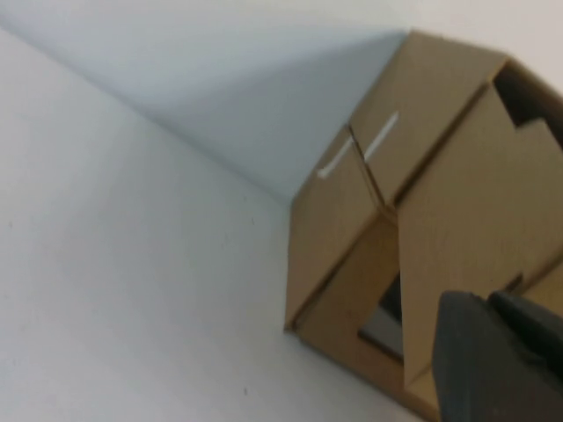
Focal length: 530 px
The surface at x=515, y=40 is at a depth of 57.7 centimetres.
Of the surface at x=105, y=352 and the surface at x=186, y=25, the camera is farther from the surface at x=186, y=25.
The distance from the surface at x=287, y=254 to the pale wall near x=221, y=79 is 21.6 centimetres.
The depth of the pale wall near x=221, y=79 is 61.6 centimetres.
